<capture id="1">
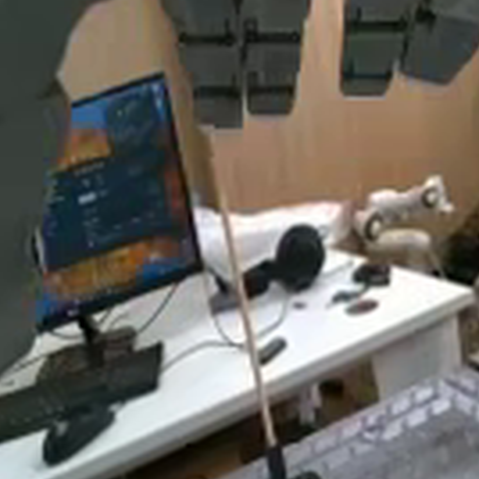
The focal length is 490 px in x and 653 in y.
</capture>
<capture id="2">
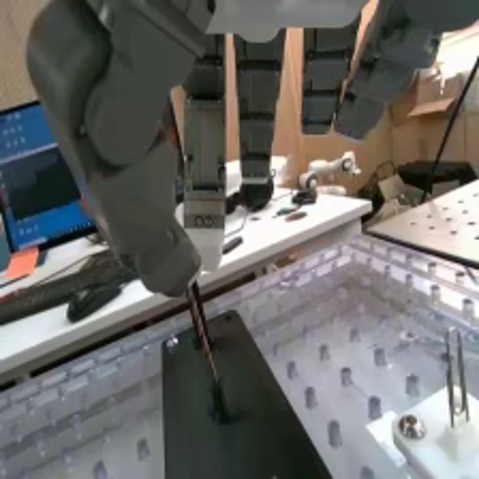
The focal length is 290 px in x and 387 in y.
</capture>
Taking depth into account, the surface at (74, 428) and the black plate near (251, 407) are 0.13 meters apart.
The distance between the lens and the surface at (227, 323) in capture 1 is 0.99 meters.
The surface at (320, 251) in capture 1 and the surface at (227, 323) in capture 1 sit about 0.23 meters from each other.
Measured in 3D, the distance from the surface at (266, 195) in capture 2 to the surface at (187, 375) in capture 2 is 0.74 meters.
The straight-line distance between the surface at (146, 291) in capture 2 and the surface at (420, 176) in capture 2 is 2.19 meters.
